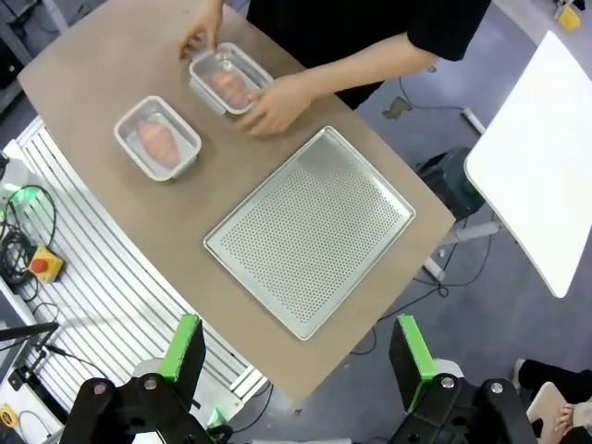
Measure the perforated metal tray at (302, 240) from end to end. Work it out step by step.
Physical size ≈ 40.4 cm
Opposite edges: (252, 292), (375, 169)
Size in the image = √((375 − 252)² + (292 − 169)²) = 174 px
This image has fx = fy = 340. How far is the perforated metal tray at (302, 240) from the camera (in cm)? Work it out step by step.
Distance from the camera = focal length × physical size / size in the image = 340 × 40.4 / 174 = 78.9 cm
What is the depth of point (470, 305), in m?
1.705
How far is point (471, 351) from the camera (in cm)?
166.2
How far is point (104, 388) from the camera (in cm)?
8.1
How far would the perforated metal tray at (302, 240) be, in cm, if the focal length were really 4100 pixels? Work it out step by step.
Distance from the camera = focal length × physical size / size in the image = 4100 × 40.4 / 174 = 952.0 cm
